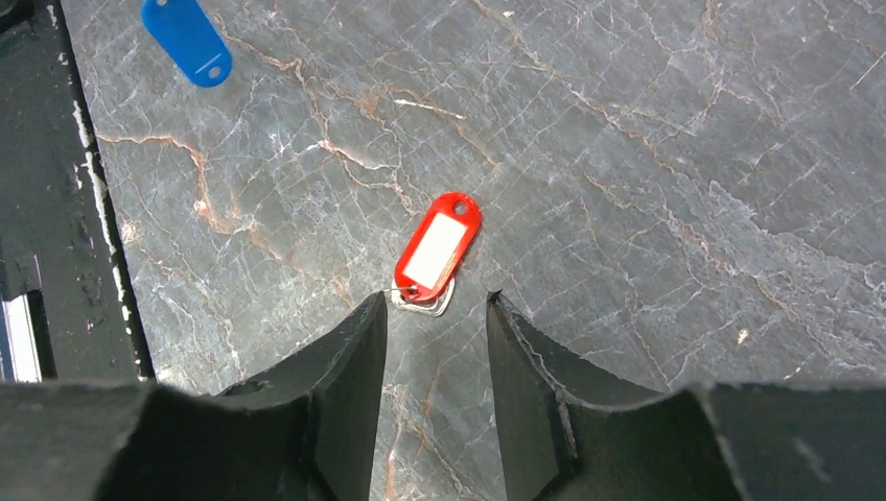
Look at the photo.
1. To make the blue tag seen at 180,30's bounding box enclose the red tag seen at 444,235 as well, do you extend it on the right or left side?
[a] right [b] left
[a]
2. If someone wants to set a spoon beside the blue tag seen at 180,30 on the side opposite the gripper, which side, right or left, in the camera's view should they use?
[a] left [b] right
[a]
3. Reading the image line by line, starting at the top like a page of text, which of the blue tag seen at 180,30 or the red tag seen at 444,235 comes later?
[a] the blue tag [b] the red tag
[b]
